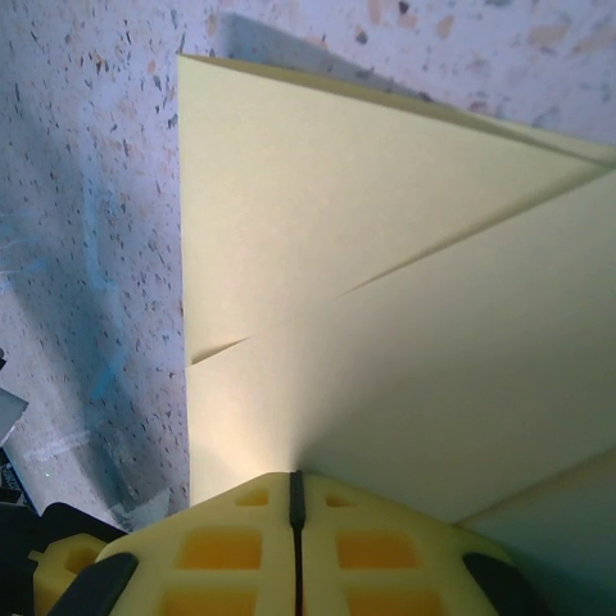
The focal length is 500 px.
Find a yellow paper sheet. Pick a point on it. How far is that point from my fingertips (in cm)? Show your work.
Where the fingertips would meet: pixel (299, 499), depth ≈ 9.3 cm
Yellow paper sheet: pixel (534, 345), depth ≈ 5.5 cm
Ahead = object depth - fingertip depth = 5.5 - 9.3 = -3.8 cm
Right of the fingertips ≈ 2.5 cm
Down from the fingertips ≈ -3.1 cm
Total distance = √(ahead² + right² + down²) = √((-3.8)² + 2.5² + (-3.1)²) = 5.5 cm
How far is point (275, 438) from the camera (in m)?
0.095
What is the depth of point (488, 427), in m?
0.062
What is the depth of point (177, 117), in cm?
9.4
